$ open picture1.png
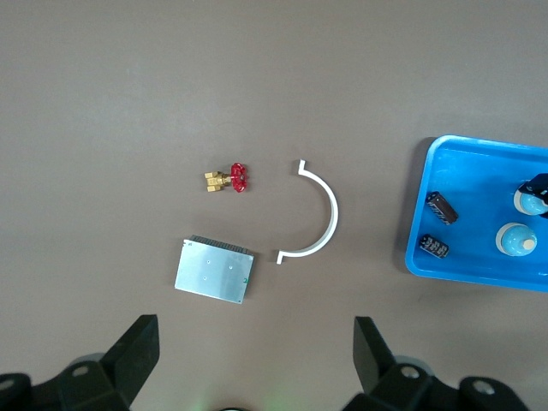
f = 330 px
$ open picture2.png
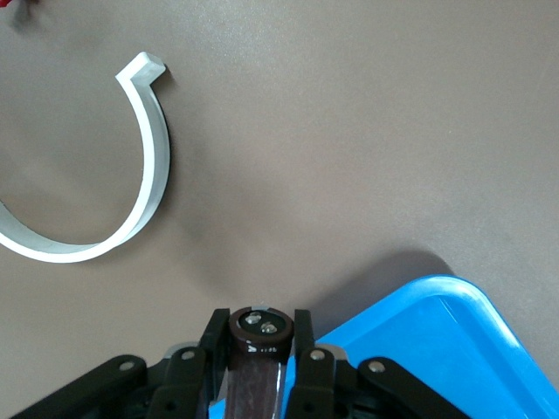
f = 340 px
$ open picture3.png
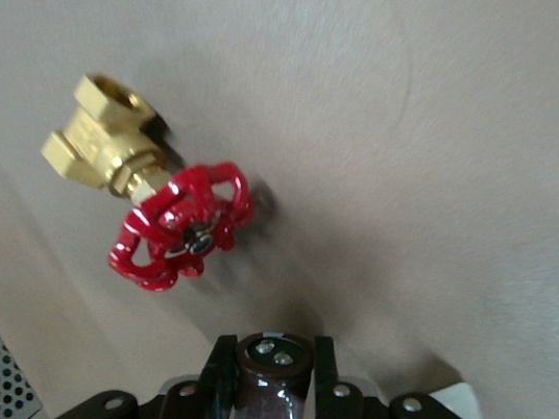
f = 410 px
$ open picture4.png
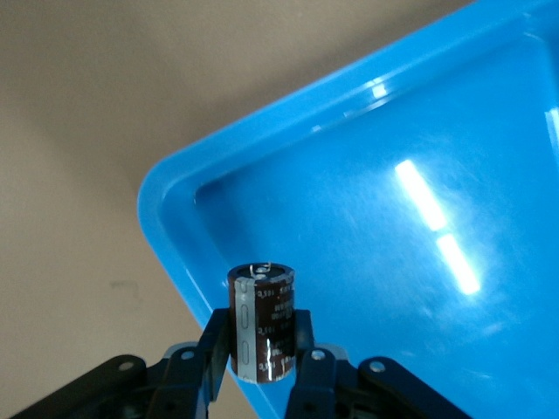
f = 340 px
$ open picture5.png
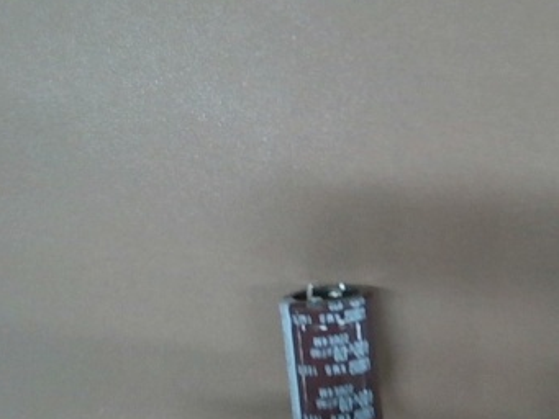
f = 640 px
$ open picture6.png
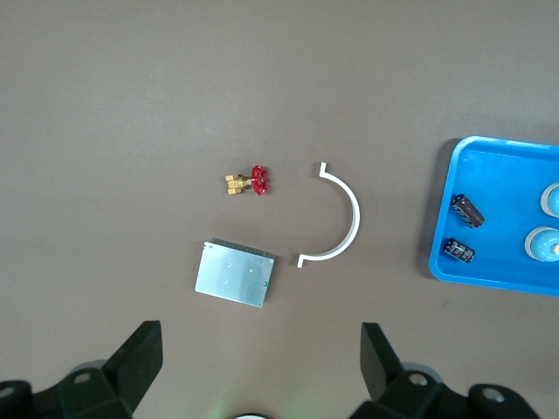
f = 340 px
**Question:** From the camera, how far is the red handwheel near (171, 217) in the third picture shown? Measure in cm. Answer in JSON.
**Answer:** {"value_cm": 11.6}

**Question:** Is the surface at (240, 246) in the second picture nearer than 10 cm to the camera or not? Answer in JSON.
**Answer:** {"value": false}

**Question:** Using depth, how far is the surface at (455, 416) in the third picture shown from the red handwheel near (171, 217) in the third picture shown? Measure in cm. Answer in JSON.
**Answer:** {"value_cm": 9.4}

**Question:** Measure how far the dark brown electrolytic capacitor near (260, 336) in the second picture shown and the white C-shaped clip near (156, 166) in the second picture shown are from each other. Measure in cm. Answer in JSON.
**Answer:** {"value_cm": 14.6}

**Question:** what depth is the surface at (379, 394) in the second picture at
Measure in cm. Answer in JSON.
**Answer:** {"value_cm": 10.0}

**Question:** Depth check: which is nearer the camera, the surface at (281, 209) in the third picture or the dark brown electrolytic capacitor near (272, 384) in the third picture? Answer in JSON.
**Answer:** {"value": "dark brown electrolytic capacitor near (272, 384) in the third picture"}

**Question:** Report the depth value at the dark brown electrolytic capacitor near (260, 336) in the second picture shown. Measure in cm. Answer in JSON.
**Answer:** {"value_cm": 13.4}

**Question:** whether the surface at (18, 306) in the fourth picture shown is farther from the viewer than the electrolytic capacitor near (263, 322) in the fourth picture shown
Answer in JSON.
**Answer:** {"value": true}

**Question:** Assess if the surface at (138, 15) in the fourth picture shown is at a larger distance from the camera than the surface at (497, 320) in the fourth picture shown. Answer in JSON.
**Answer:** {"value": false}

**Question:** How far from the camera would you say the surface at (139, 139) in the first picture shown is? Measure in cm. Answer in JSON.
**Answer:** {"value_cm": 60.3}

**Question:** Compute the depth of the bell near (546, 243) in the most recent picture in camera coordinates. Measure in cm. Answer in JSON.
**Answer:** {"value_cm": 59.2}

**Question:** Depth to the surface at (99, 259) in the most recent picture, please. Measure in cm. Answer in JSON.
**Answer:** {"value_cm": 66.3}

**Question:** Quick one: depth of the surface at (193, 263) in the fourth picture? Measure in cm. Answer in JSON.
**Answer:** {"value_cm": 20.5}

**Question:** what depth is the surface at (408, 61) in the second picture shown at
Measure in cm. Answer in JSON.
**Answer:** {"value_cm": 21.9}

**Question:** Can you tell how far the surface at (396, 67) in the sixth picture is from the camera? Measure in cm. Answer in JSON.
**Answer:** {"value_cm": 58.5}

